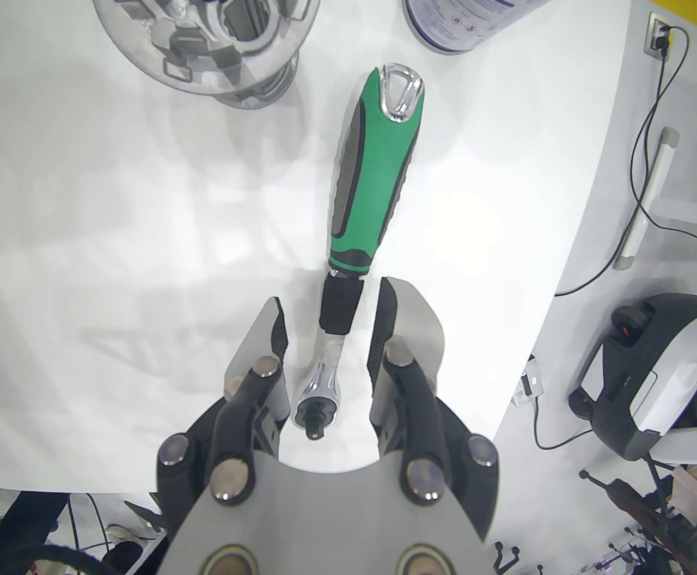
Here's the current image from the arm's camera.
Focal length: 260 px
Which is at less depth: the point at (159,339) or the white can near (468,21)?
The white can near (468,21).
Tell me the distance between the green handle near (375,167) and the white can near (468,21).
Around 6.1 centimetres.
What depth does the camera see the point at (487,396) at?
Around 21.3 centimetres.
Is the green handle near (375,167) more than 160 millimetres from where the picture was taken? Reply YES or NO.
NO.
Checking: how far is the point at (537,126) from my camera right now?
Around 13.1 centimetres.
